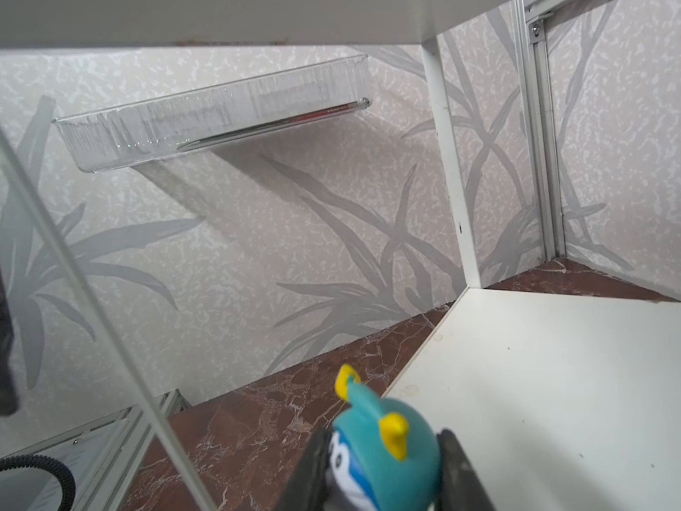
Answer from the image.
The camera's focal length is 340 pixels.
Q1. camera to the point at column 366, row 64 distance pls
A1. approx. 42.2 cm

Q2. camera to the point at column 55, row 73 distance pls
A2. approx. 49.3 cm

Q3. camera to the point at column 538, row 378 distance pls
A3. approx. 15.4 cm

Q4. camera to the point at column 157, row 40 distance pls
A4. approx. 10.8 cm

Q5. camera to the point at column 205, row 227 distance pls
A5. approx. 55.7 cm

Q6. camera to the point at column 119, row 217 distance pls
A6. approx. 54.2 cm

